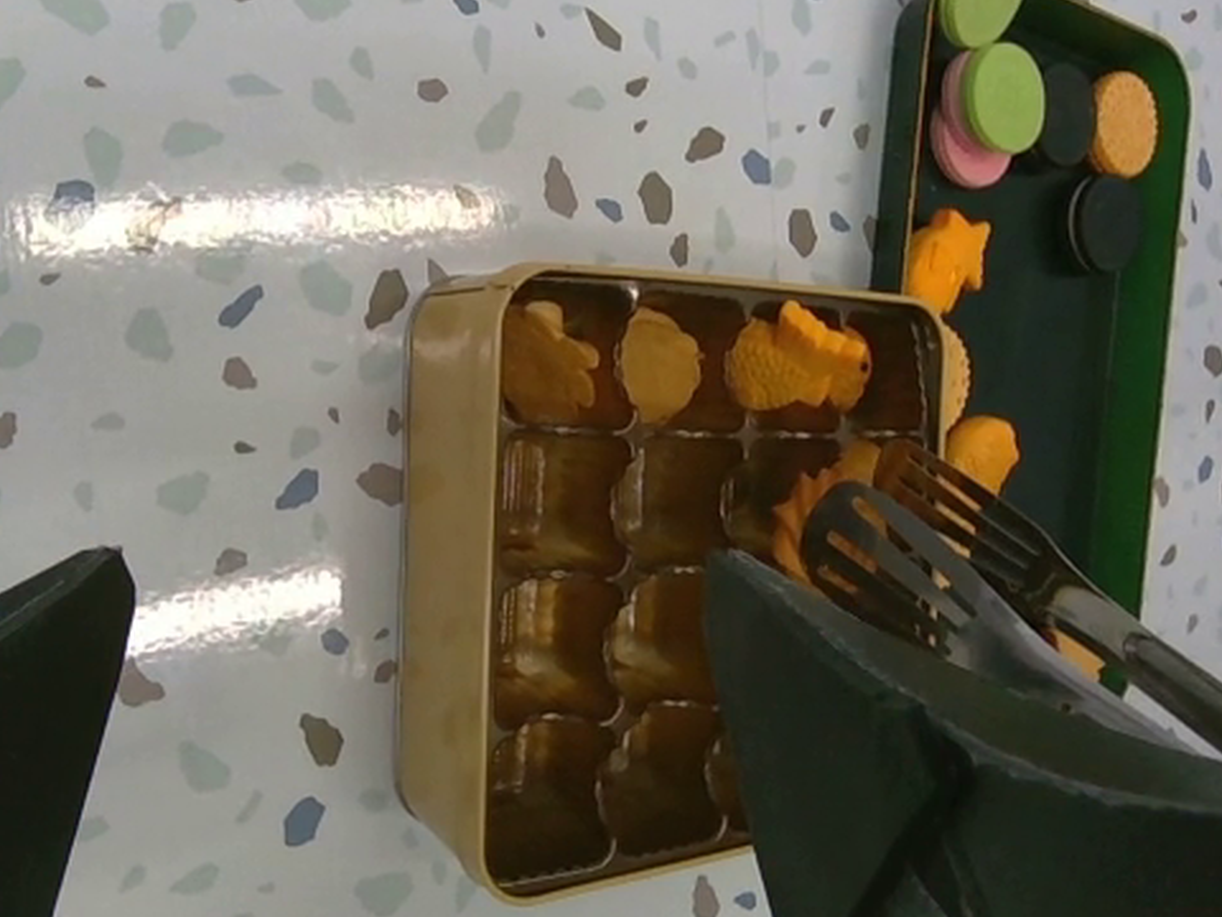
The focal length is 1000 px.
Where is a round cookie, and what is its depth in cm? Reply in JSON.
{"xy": [1126, 110], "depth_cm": 44.6}
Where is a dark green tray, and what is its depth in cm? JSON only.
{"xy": [1065, 345], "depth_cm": 46.2}
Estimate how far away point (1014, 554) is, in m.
0.320
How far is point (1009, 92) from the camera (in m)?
0.398
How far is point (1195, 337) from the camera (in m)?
0.512
